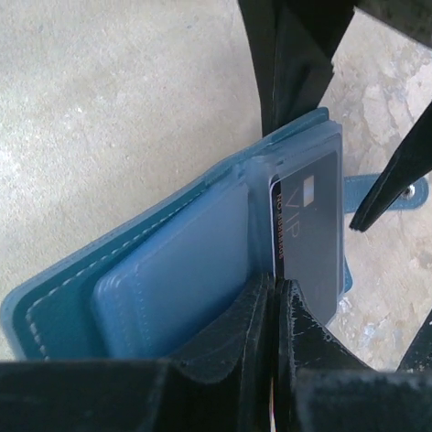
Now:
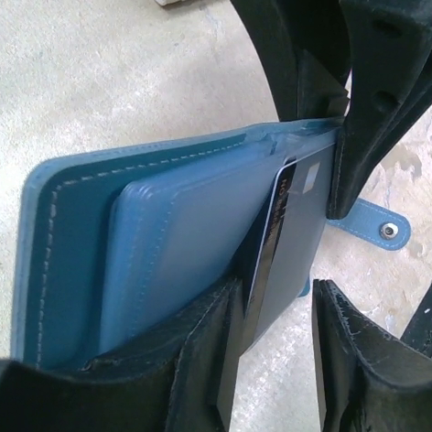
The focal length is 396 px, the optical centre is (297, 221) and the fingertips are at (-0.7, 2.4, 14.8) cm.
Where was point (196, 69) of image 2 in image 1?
[209, 55]
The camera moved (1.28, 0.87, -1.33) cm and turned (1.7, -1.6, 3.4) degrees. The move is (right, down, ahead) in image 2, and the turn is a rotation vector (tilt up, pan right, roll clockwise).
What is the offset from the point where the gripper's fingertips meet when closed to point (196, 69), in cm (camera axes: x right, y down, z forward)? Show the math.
Same point in image 1: (209, 55)
Lens distortion: small
Without the rotation = (209, 55) rotated by (-1.7, 1.6, -3.4) degrees = (212, 75)
Shift in x = 212 - 196 = 16 px
Pixels from centre = 212 - 297 = -85 px
Depth = (focal length * move right - pixels from centre * move ahead) / shift = (396 * 1.28 - (-85) * (-1.33)) / 16 = (506.88 - 113.05) / 16 = 393.83 / 16 = 24.6 cm
Right of the camera = (x - centre x) * depth / focal length = (196 - 297) * 24.6 / 396 = -6.3 cm
Down from the camera = (y - centre y) * depth / focal length = (69 - 221) * 24.6 / 396 = -9.4 cm
Offset = (right, down, depth) - fingertips = (-6.3, -9.4, 24.6) - (-0.7, 2.4, 14.8) = (-5.6, -11.8, 9.8) cm
Is that point where the fingertips would close? no
